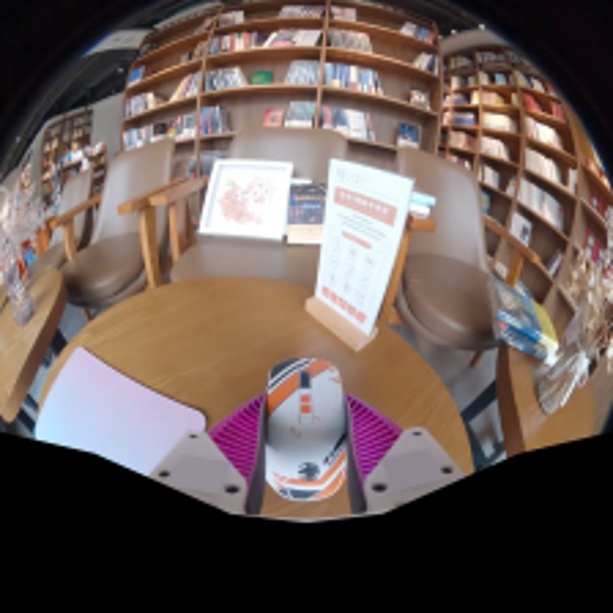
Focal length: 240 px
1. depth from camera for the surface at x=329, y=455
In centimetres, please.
11.8 centimetres.
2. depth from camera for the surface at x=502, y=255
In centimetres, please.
166.3 centimetres.
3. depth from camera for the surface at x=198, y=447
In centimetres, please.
8.5 centimetres.
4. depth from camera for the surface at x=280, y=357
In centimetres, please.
28.3 centimetres.
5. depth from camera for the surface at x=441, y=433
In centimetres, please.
20.9 centimetres.
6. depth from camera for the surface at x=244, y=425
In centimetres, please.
11.0 centimetres.
